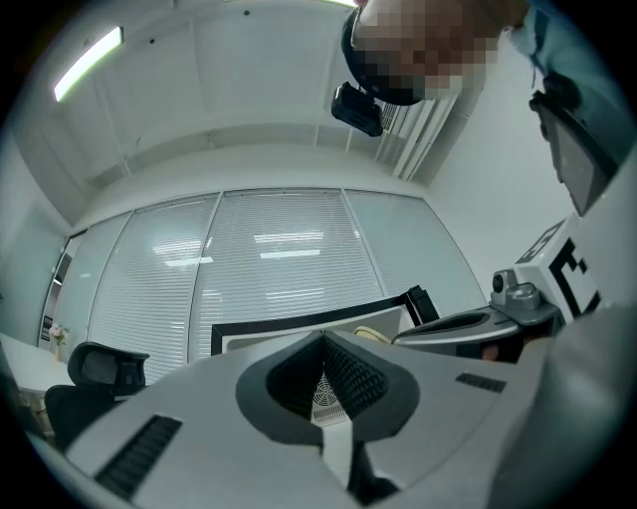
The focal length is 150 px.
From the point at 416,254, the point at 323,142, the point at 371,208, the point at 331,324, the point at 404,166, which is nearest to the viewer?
the point at 331,324

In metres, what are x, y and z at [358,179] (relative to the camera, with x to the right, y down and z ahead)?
(0.419, -0.850, 1.535)

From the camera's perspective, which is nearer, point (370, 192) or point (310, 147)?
point (370, 192)

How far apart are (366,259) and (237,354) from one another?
981 mm

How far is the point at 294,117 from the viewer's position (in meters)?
1.488

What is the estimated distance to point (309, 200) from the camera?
124.0cm

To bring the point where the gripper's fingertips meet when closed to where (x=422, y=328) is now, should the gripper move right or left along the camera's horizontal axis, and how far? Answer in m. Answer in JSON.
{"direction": "right", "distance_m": 0.094}

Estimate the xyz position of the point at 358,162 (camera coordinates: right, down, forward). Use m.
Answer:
(0.504, -1.248, 1.784)

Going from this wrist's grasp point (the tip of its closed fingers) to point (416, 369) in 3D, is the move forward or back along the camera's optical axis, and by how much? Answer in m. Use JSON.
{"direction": "back", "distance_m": 0.063}

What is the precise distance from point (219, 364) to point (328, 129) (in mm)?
2427

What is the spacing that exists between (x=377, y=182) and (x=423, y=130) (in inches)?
31.96

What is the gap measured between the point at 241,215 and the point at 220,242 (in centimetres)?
27.5

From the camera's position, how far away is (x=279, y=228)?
1.032 meters

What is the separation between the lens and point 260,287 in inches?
31.11

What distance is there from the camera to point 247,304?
729 millimetres

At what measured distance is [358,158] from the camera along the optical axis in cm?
185.3

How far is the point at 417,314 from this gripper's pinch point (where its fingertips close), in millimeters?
283

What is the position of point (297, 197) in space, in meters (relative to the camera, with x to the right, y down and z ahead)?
(-0.206, -0.510, 1.246)

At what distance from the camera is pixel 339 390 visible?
0.078 meters

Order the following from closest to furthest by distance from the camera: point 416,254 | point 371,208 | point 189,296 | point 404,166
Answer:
point 189,296 < point 416,254 < point 371,208 < point 404,166

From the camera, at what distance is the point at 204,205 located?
1.084 m

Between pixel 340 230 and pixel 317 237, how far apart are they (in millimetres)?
197

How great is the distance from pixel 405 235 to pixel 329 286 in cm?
81.9

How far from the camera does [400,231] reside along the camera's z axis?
1189 millimetres

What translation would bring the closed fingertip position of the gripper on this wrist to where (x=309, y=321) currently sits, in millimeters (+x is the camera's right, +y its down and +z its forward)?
(-31, 75, 169)

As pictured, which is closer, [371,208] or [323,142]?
[371,208]

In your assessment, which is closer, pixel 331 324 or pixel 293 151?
pixel 331 324
